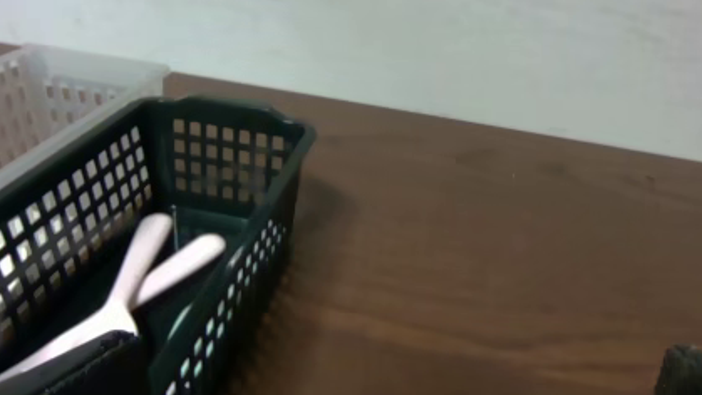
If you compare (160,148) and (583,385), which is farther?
(160,148)

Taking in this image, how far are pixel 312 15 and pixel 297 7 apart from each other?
0.018m

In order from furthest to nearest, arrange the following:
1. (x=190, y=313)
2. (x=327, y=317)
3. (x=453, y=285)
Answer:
(x=453, y=285), (x=327, y=317), (x=190, y=313)

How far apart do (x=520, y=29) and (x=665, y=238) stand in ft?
0.807

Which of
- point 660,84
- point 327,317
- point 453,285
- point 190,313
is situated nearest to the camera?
point 190,313

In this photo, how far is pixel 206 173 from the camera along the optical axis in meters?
0.402

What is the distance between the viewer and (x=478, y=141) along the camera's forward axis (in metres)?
0.568

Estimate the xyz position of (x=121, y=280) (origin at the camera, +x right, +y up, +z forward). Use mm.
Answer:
(-133, -48, 331)

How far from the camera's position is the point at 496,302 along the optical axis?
1.188ft

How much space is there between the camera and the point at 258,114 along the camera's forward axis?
14.71 inches

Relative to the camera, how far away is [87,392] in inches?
3.32

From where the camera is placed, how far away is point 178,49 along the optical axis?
25.07 inches

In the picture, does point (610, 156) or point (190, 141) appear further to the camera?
point (610, 156)

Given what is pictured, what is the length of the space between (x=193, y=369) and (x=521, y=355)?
7.48 inches

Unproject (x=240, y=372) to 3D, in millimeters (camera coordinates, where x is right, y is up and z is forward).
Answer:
(-59, -95, 303)

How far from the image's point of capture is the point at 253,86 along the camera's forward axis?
642 millimetres

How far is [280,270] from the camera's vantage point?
1.227 ft

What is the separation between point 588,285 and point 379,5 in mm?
344

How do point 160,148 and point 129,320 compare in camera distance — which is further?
point 160,148

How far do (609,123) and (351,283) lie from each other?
0.371 meters

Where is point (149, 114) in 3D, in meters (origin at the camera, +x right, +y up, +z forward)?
(-0.135, 0.056, 0.379)

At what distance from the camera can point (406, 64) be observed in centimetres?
58.3

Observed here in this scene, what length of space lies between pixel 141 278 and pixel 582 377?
10.62 inches
